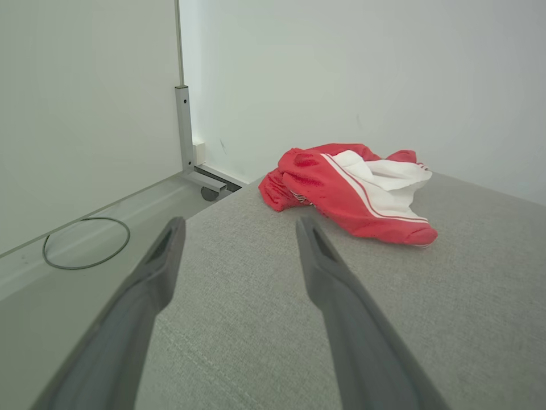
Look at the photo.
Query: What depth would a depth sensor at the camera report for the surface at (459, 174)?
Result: Around 63.7 centimeters
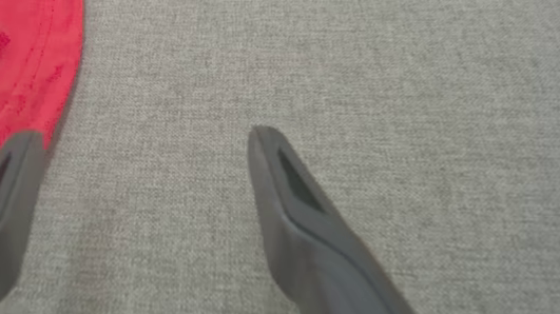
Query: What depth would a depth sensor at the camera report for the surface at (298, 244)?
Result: Around 8.7 centimeters
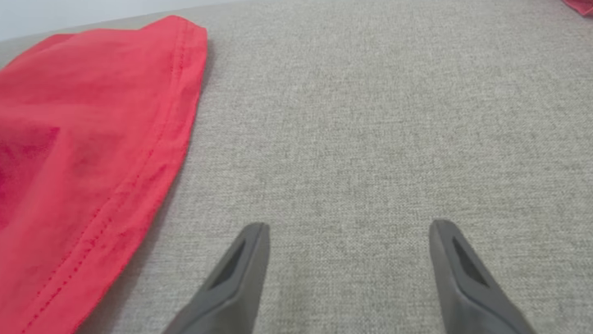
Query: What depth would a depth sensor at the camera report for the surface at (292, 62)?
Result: Around 24.0 centimeters
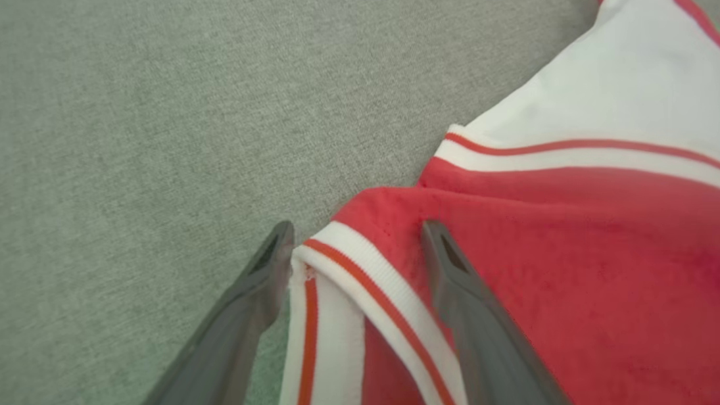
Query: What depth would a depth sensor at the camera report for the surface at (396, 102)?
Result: Around 16.7 centimeters
